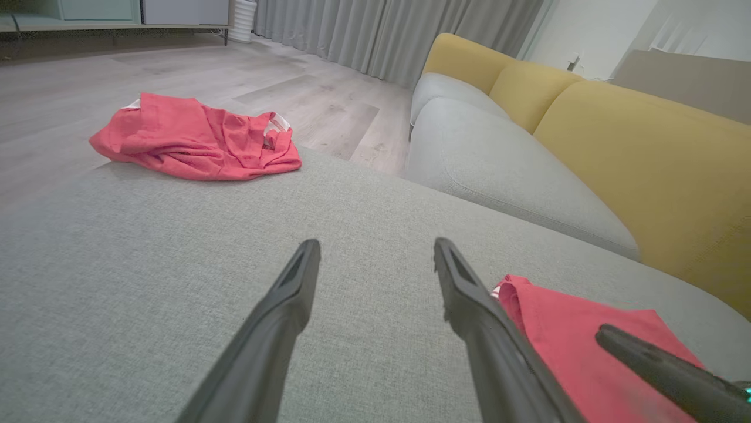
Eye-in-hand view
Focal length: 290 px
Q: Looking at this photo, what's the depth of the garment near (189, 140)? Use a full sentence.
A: Looking through the camera, the garment near (189, 140) is about 32.2 cm away.
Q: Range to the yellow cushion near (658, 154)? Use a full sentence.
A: The distance from the camera to the yellow cushion near (658, 154) is 77.7 cm.
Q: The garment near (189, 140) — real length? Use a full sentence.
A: In the real world, the longest dimension of the garment near (189, 140) is about 22.7 cm.
